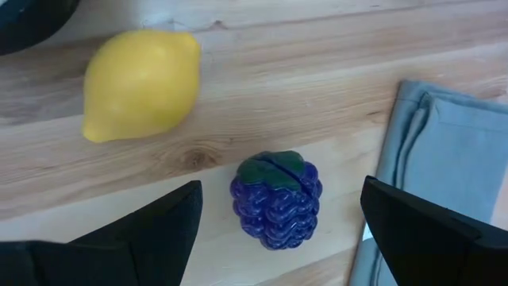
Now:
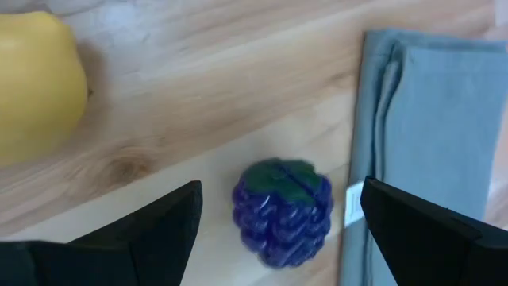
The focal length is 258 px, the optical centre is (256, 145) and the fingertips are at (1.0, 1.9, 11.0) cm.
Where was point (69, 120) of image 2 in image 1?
[182, 113]
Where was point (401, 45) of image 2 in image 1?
[429, 96]
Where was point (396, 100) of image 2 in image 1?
[420, 140]
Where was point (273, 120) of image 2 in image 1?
[319, 139]
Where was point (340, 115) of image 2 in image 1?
[372, 145]
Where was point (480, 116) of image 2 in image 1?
[488, 166]
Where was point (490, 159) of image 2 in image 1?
[491, 204]
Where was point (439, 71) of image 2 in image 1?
[459, 123]
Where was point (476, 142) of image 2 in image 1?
[481, 188]
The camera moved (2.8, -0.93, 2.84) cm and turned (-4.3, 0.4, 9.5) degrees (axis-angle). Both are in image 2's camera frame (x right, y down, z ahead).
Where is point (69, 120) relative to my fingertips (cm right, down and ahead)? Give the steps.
In image 1: (182, 113)
Lens distortion: small
Without the rotation = (182, 113) rotated by (4.3, -0.4, -9.5) degrees = (173, 106)
Shift in x = 173 - 69 = 104 px
Pixels from centre = 173 - 256 = -83 px
Depth = (focal length · move right - pixels from centre · move ahead) / shift = (258 · 2.8 - (-83) · 2.84) / 104 = (722.4 - (-235.72)) / 104 = 958.12 / 104 = 9.2 cm
Right of the camera = (x - centre x) · depth / focal length = (69 - 256) · 9.2 / 258 = -6.7 cm
Down from the camera = (y - centre y) · depth / focal length = (120 - 145) · 9.2 / 258 = -0.9 cm
From the fingertips = (right, down, depth) - fingertips = (-6.7, -0.9, 9.2) - (1.0, 1.9, 11.0) = (-7.7, -2.8, -1.8) cm
Would closing now pinch that exact spot? no
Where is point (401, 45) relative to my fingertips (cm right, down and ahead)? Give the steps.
In image 1: (429, 96)
Lens distortion: small
Without the rotation = (429, 96) rotated by (4.3, -0.4, -9.5) degrees = (418, 48)
Shift in x = 418 - 401 = 17 px
Pixels from centre = 418 - 256 = 162 px
Depth = (focal length · move right - pixels from centre · move ahead) / shift = (258 · 2.8 - 162 · 2.84) / 17 = (722.4 - 460.08) / 17 = 262.32 / 17 = 15.4 cm
Right of the camera = (x - centre x) · depth / focal length = (401 - 256) · 15.4 / 258 = 8.7 cm
Down from the camera = (y - centre y) · depth / focal length = (45 - 145) · 15.4 / 258 = -6.0 cm
From the fingertips = (right, down, depth) - fingertips = (8.7, -6.0, 15.4) - (1.0, 1.9, 11.0) = (7.7, -7.9, 4.4) cm
Would closing now pinch that exact spot? no
